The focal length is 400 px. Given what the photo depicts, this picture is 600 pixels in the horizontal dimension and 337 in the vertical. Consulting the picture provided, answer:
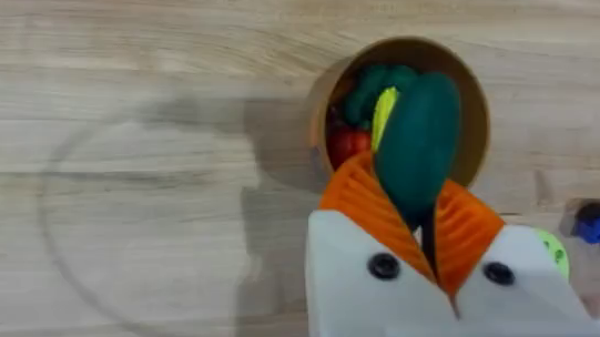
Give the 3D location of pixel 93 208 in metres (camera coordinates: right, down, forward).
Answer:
(-0.190, 0.037, 0.370)

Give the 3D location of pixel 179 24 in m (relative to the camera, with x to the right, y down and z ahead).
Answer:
(-0.121, -0.143, 0.406)

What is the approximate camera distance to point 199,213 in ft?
1.262

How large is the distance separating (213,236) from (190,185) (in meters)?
0.054

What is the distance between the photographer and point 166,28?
1.325 ft

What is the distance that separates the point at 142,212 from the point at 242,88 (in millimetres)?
155

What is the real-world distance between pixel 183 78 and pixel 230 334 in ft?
0.823

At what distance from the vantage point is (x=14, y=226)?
35.7cm

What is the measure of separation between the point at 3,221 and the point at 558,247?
1.815 feet

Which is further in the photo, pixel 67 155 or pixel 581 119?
pixel 581 119

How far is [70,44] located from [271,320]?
0.326 metres

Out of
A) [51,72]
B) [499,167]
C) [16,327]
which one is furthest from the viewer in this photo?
[499,167]

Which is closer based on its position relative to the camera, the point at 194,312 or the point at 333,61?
the point at 194,312

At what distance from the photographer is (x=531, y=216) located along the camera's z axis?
442 mm

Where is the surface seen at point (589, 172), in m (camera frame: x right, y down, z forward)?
(0.329, 0.005, 0.462)

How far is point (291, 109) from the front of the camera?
414 millimetres

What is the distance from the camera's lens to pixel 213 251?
15.05 inches

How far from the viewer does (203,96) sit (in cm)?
40.1

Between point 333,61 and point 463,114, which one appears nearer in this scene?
point 463,114

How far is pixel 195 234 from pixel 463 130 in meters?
0.261

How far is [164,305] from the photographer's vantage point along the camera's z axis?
1.206 feet

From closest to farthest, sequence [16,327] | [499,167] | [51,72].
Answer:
[16,327], [51,72], [499,167]

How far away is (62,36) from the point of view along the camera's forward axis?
38.6 centimetres
